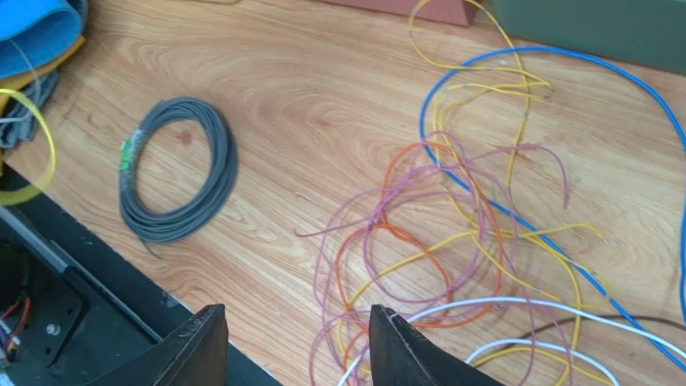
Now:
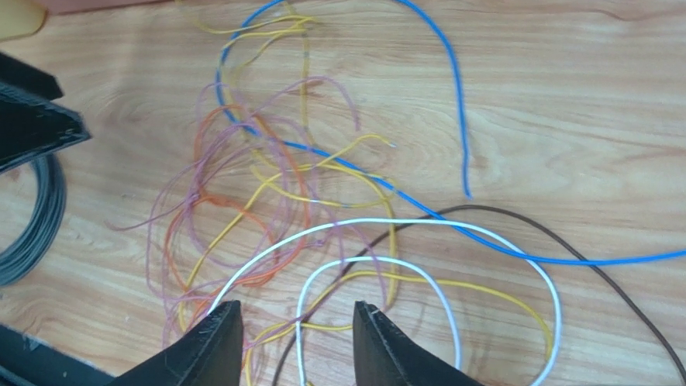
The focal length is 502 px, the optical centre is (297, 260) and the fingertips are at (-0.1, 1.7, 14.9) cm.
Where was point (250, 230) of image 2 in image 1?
[427, 272]
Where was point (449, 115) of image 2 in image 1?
[669, 223]
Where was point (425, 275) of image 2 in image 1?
[615, 382]
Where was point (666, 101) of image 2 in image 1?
out of view
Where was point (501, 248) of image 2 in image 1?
out of view
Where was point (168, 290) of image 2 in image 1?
[329, 301]
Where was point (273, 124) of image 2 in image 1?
[475, 176]
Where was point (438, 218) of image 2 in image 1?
[634, 326]
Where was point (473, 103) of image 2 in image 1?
out of view
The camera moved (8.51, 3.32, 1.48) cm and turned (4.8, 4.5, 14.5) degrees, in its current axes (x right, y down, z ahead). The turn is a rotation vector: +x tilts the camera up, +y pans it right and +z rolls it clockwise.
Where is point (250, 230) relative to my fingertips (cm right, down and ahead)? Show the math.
Match in image 1: (427, 272)
Lens distortion: small
Corrected for the turn = (427, 272) rotated by (-4.8, -4.5, -14.5) degrees = (391, 286)
Disparity in x = 391 - 250 = 141 px
Pixels from centre = 391 - 297 = 94 px
Depth = (focal length * move right - pixels from centre * move ahead) / disparity = (502 * 8.51 - 94 * 1.48) / 141 = (4272.02 - 139.12) / 141 = 4132.9 / 141 = 29.3 cm
Right of the camera = (x - centre x) * depth / focal length = (250 - 297) * 29.3 / 502 = -2.7 cm
Down from the camera = (y - centre y) * depth / focal length = (230 - 260) * 29.3 / 502 = -1.8 cm
From the fingertips = (right, down, depth) - fingertips = (-2.7, -1.8, 29.3) - (-0.1, 1.7, 14.9) = (-2.6, -3.5, 14.4) cm
Between the fingers? no
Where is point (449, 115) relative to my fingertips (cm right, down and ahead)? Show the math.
Match in image 1: (669, 223)
Lens distortion: small
Corrected for the turn = (669, 223) rotated by (-4.8, -4.5, -14.5) degrees = (594, 184)
Disparity in x = 594 - 449 = 145 px
Pixels from centre = 594 - 297 = 297 px
Depth = (focal length * move right - pixels from centre * move ahead) / disparity = (502 * 8.51 - 297 * 1.48) / 145 = (4272.02 - 439.56) / 145 = 3832.46 / 145 = 26.4 cm
Right of the camera = (x - centre x) * depth / focal length = (449 - 297) * 26.4 / 502 = 8.0 cm
Down from the camera = (y - centre y) * depth / focal length = (115 - 260) * 26.4 / 502 = -7.6 cm
From the fingertips = (right, down, depth) - fingertips = (8.0, -7.6, 26.4) - (-0.1, 1.7, 14.9) = (8.1, -9.3, 11.5) cm
Between the fingers? no
